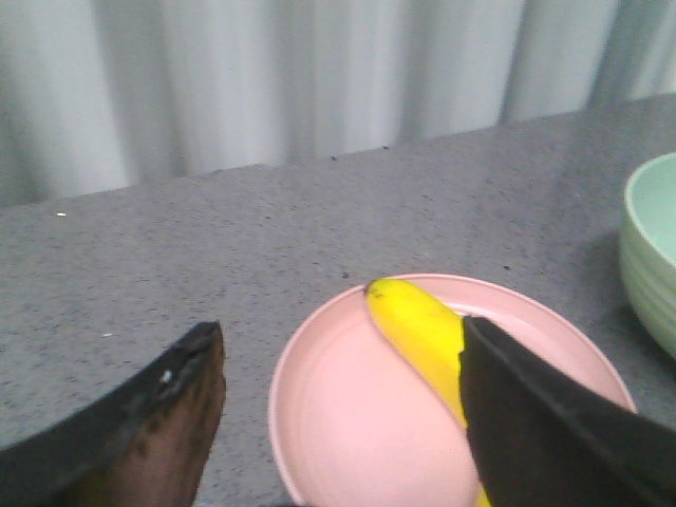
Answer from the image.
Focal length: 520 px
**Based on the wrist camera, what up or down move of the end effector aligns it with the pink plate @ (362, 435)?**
The pink plate is 14 centimetres down.

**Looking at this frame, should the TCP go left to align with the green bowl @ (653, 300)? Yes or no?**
No

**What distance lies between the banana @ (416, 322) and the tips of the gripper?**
Something like 21 centimetres.

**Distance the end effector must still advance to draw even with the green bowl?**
Approximately 17 centimetres.

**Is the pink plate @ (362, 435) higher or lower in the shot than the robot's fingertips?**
The pink plate @ (362, 435) is lower in the shot.

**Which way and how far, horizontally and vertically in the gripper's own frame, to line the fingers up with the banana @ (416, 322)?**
The gripper should go 5 centimetres right and 9 centimetres down.

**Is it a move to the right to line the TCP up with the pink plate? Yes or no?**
Yes

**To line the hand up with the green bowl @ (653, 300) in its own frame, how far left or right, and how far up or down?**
Shift 19 centimetres right and 7 centimetres down.

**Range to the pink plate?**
The pink plate sits about 30 centimetres away.

